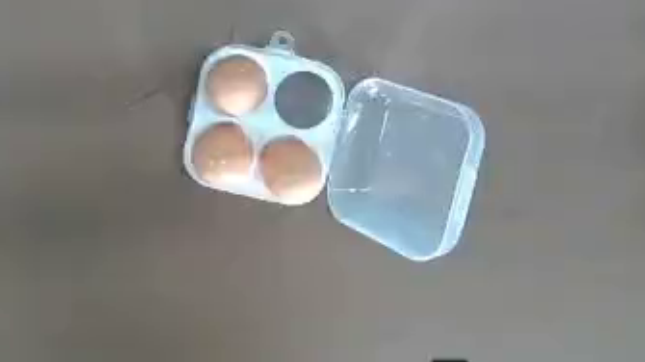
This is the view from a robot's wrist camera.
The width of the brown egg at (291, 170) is 4.1cm.
